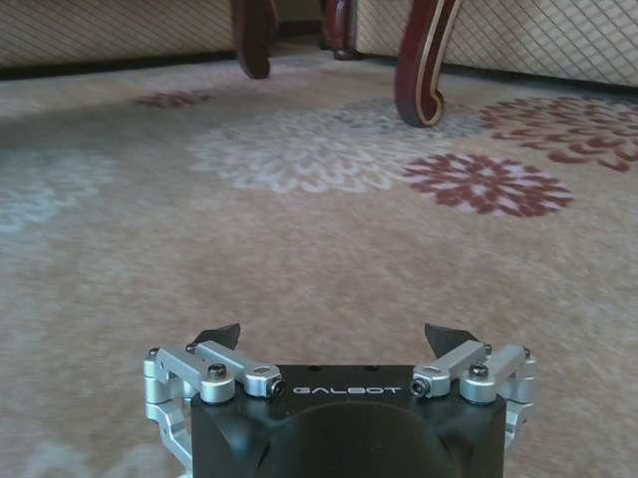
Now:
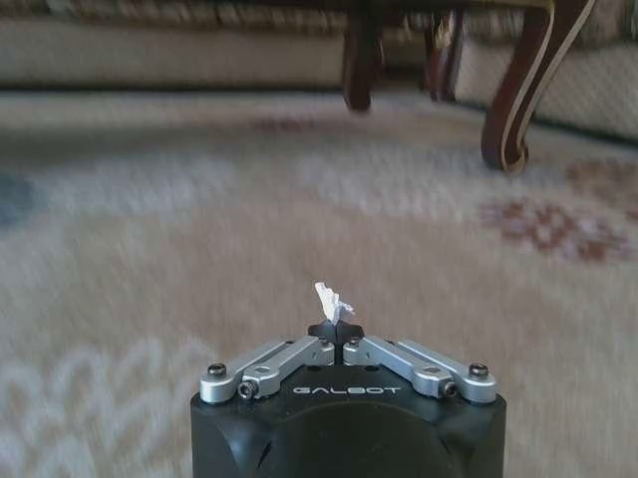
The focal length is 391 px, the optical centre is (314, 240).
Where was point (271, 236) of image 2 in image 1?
[164, 247]
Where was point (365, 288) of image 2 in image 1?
[292, 298]
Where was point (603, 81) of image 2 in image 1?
[501, 20]
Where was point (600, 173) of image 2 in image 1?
[513, 115]
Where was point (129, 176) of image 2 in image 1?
out of view
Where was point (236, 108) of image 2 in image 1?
[114, 87]
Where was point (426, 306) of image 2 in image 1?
[370, 308]
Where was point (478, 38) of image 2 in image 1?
out of view
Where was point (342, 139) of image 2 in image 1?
[243, 111]
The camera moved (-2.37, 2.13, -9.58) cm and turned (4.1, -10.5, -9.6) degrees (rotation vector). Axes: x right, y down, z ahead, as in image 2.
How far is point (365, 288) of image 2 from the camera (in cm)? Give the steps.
Same point in image 1: (292, 298)
Lens distortion: small
Corrected for the turn = (292, 298) rotated by (-4.1, 10.5, 9.6) degrees = (352, 329)
Parallax in y = 329 - 288 = 41 px
Pixels from centre = 329 - 240 = 89 px
Depth = (focal length * move down - pixels from centre * move ahead) / parallax = (391 * 2.13 - 89 * (-9.58)) / 41 = (832.83 - (-852.62)) / 41 = 1685.45 / 41 = 41.1 cm
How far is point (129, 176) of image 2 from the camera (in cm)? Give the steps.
Same point in image 1: out of view, so can't triangulate
Depth by eye: about 67.4 cm
